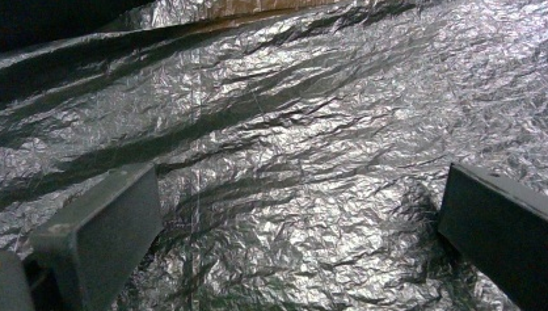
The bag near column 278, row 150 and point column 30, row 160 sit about four inches from each other.
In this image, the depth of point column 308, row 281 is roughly three inches.
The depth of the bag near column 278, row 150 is four inches.
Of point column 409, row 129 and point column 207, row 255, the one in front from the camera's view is point column 207, row 255.
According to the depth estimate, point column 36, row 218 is four inches from the camera.
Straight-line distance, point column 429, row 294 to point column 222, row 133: four inches.
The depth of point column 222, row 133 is four inches.
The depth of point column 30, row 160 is four inches.
